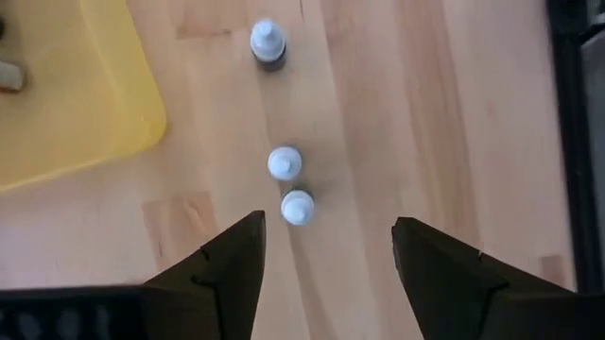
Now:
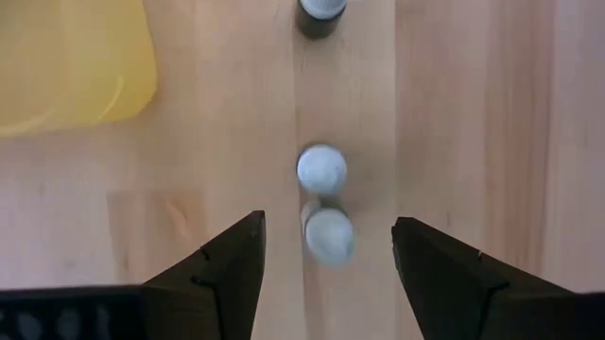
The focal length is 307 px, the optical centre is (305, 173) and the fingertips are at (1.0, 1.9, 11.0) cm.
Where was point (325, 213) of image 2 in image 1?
[292, 193]
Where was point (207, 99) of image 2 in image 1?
[202, 126]
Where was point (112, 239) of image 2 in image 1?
[150, 237]
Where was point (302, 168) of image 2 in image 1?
[271, 165]
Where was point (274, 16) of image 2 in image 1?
[241, 61]
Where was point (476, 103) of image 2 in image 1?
[400, 100]
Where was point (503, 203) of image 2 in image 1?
[435, 174]
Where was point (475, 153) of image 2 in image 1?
[406, 138]
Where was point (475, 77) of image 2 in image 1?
[395, 81]
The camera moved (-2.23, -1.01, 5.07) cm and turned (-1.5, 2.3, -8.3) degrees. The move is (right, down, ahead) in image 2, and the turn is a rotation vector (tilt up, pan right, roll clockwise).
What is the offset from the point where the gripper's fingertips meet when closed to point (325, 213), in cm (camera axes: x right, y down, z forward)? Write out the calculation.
Match in image 1: (292, 193)
Lens distortion: small
Without the rotation = (292, 193) rotated by (1.5, -2.3, 8.3) degrees = (278, 182)
Disparity in x = 278 − 325 = -47 px
Pixels from centre = 278 − 305 = -27 px
Depth = (focal length × move right − pixels from centre × move ahead) / disparity = (307 × (-2.23) − (-27) × 5.07) / (-47) = (-684.61 − (-136.89)) / (-47) = -547.72 / (-47) = 11.7 cm
Right of the camera = (x − centre x) × depth / focal length = (325 − 305) × 11.7 / 307 = 0.8 cm
Down from the camera = (y − centre y) × depth / focal length = (213 − 173) × 11.7 / 307 = 1.5 cm
From the fingertips = (right, down, depth) − fingertips = (0.8, 1.5, 11.7) − (1.0, 1.9, 11.0) = (-0.2, -0.4, 0.7) cm
Between the fingers? maybe
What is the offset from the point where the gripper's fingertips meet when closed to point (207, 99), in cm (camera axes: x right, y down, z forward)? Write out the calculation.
Match in image 1: (202, 126)
Lens distortion: small, but the parallax is too slight for a reliable depth
Estimated depth ≈ 13.6 cm
Right of the camera = (x − centre x) × depth / focal length = (207 − 305) × 13.6 / 307 = -4.3 cm
Down from the camera = (y − centre y) × depth / focal length = (99 − 173) × 13.6 / 307 = -3.3 cm
From the fingertips = (right, down, depth) − fingertips = (-4.3, -3.3, 13.6) − (1.0, 1.9, 11.0) = (-5.3, -5.2, 2.6) cm
Between the fingers? no
